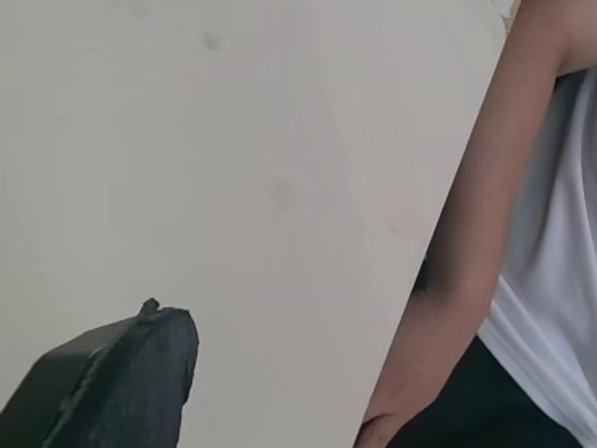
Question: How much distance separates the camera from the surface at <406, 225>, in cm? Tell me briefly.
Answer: Around 29 centimeters.

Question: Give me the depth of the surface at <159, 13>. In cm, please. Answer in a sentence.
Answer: The surface at <159, 13> sits about 23 centimeters away.

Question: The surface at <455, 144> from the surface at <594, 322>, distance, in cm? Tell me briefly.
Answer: Estimated: 29 centimeters.

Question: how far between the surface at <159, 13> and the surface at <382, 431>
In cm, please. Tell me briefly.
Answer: Roughly 31 centimeters.

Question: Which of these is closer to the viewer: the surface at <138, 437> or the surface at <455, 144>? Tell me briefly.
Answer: Should be the surface at <138, 437>.

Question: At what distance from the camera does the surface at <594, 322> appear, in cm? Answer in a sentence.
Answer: The camera is 53 centimeters from the surface at <594, 322>.

